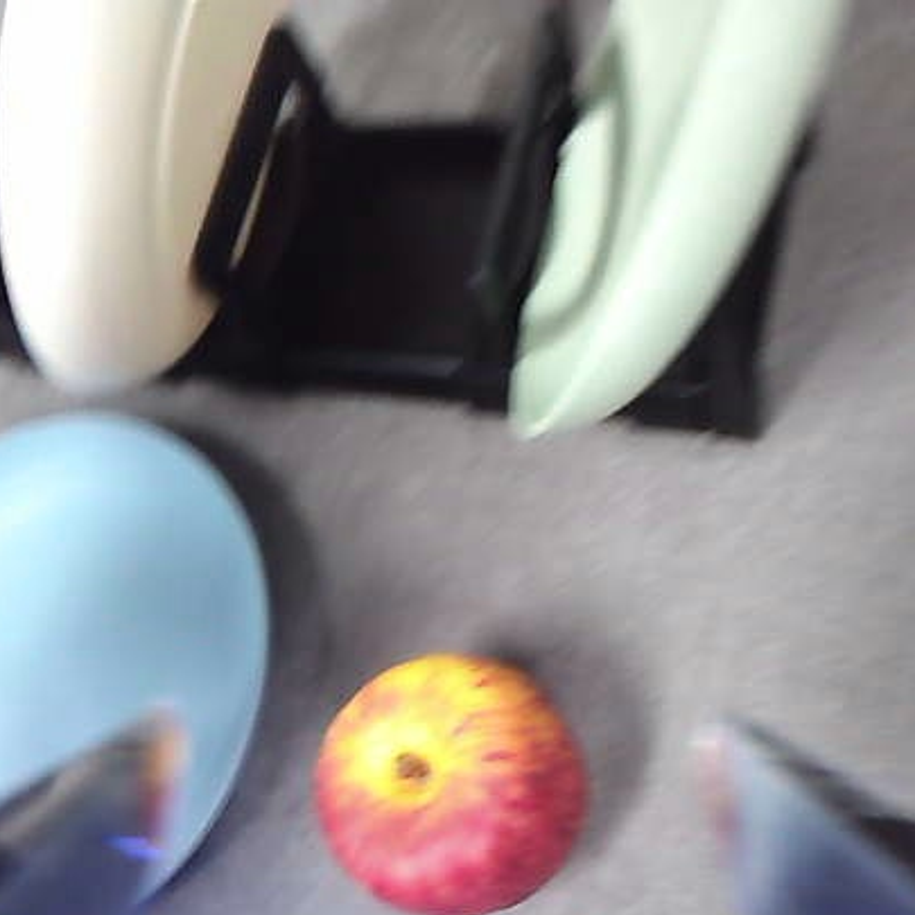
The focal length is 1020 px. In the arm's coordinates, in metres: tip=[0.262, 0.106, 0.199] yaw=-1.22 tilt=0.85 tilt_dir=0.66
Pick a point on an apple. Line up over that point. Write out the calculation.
Apple: pixel (452, 782)
Spot straight below the gripper: (644, 883)
Gap right in the picture ≈ -0.037 m
Gap up in the picture ≈ 0.018 m
Picture right, in the arm's axes = (cos(yaw), sin(yaw)) = (cos(-1.22), sin(-1.22)) = (0.344, -0.939)
Picture up, in the arm's axes = (-sin(yaw), cos(yaw)) = (0.939, 0.344)
Move = gap right * picture right + gap up * picture up = -0.037 * (0.344, -0.939) + 0.018 * (0.939, 0.344) = (0.004, 0.041) m
New position = tip + move = (0.262, 0.106) + (0.004, 0.041) = (0.266, 0.147) m
Distance to move = sqrt(0.004^2 + 0.041^2) = 0.041 m
Lined up before moving (within 0.02 m)? 0.041 >= 0.02, so no
